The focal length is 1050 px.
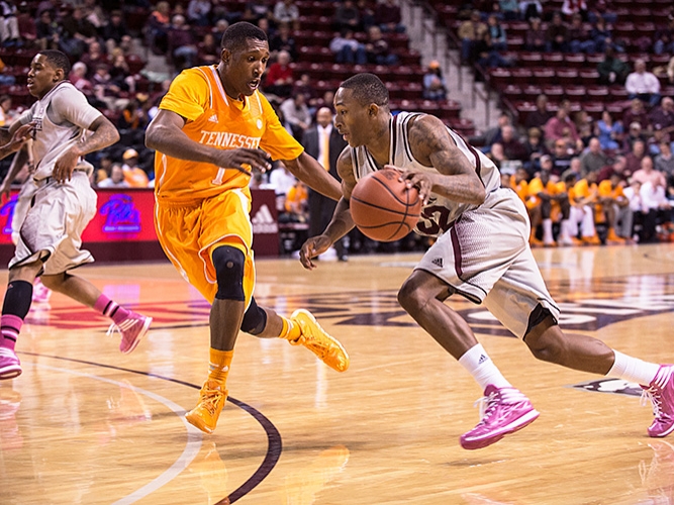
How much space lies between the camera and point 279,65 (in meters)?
19.1

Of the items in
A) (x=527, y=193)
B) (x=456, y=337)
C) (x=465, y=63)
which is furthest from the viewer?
(x=465, y=63)

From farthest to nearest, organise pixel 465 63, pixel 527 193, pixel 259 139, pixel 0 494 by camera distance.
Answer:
pixel 465 63 > pixel 527 193 > pixel 259 139 > pixel 0 494

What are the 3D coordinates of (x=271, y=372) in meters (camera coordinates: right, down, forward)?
(-0.35, 0.64, 5.67)

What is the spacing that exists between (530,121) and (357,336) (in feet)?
50.7

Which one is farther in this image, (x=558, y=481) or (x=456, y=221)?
(x=456, y=221)

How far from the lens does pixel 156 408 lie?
4.66 meters

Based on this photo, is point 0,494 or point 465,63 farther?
point 465,63

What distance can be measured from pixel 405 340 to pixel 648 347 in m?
1.51

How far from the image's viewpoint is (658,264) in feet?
45.0

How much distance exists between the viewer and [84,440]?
4017mm

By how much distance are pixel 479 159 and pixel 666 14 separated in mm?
23773

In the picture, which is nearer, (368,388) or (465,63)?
(368,388)

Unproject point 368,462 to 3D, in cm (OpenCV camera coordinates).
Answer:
(11, 73, 367)

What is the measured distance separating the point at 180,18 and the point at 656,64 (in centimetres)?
1161

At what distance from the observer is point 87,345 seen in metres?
6.77

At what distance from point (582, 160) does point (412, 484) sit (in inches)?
691

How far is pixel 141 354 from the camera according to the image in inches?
250

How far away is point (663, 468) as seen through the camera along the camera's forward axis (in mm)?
3519

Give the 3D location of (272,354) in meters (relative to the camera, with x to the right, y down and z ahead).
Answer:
(-0.39, 0.61, 6.35)

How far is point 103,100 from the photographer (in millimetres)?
16174

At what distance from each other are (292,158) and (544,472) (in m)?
2.07

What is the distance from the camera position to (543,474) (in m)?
3.47
